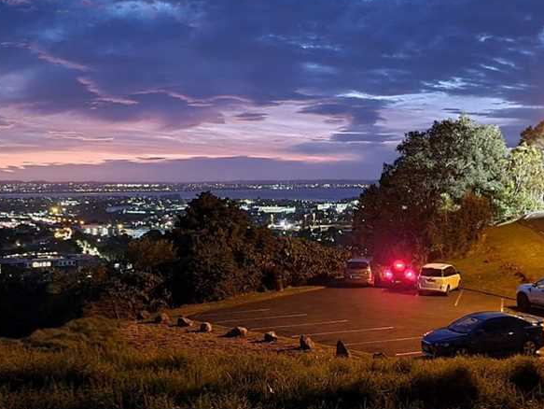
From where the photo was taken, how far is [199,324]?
27.8 m

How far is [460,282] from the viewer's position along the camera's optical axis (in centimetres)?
3830

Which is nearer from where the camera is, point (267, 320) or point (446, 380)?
point (446, 380)

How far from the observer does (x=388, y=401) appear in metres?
7.91

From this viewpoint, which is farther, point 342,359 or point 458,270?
point 458,270

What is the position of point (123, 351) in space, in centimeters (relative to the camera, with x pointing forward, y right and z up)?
(1308, -272, -271)

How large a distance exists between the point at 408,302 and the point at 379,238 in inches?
918

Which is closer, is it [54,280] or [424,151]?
[54,280]

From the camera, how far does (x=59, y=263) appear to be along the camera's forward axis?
8153 centimetres

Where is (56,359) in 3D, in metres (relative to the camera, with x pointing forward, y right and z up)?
(10.39, -3.12, -2.24)

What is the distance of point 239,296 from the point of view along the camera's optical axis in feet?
123

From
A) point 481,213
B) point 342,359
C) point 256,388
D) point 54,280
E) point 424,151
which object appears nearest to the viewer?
point 256,388

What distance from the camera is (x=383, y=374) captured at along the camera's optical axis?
981 centimetres

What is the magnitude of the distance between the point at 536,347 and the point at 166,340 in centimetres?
1201

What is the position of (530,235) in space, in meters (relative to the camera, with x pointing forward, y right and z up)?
(46.65, 17.79, -2.17)

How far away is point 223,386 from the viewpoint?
27.8 feet

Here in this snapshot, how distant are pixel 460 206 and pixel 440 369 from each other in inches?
1687

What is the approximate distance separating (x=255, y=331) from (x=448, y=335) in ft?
26.4

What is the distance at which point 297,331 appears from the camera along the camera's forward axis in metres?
26.1

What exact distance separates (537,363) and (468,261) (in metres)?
33.0

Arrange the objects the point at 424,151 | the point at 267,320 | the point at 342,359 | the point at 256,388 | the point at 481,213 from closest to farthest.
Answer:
the point at 256,388
the point at 342,359
the point at 267,320
the point at 481,213
the point at 424,151

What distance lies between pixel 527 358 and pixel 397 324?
14.2m

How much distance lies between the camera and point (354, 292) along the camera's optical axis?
120ft
